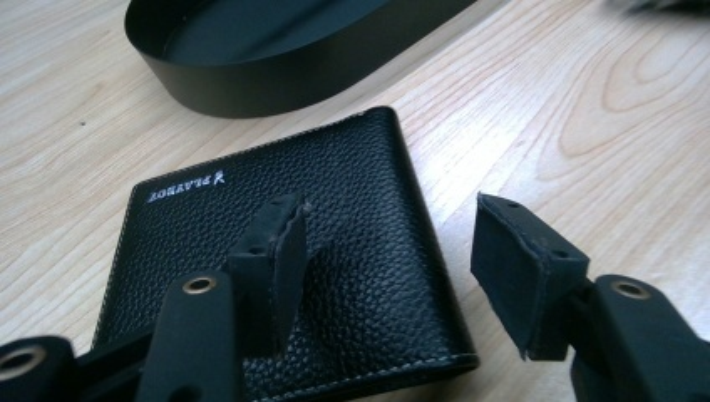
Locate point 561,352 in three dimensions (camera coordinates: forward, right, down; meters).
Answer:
(0.071, 0.041, 0.030)

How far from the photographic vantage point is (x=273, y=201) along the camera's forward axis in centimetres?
9.2

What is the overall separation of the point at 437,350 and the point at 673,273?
77 mm

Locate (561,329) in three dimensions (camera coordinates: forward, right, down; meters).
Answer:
(0.070, 0.040, 0.025)

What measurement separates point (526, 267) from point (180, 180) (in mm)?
130

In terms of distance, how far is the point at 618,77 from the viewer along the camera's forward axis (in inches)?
5.95

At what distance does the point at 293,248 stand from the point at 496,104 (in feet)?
0.381

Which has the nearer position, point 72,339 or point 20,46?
point 72,339

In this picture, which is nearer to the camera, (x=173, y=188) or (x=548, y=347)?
(x=548, y=347)

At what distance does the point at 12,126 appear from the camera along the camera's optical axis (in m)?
0.211

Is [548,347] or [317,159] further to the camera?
[317,159]

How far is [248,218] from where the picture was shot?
11.4 cm

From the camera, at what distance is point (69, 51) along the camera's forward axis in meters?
0.250

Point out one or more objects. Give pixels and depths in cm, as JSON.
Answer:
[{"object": "black leather wallet", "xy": [365, 255], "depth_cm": 11.0}]

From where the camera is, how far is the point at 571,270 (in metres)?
0.066

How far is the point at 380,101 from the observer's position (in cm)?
16.9

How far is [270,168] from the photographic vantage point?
0.456ft

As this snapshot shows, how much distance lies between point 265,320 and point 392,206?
5.9 cm
